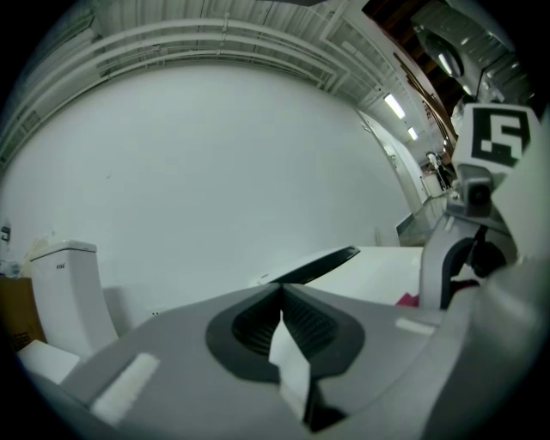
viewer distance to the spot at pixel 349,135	113.8cm
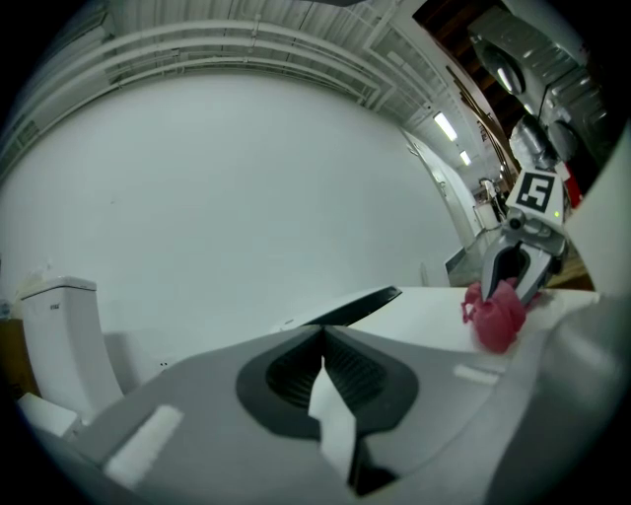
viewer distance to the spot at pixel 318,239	57.8cm
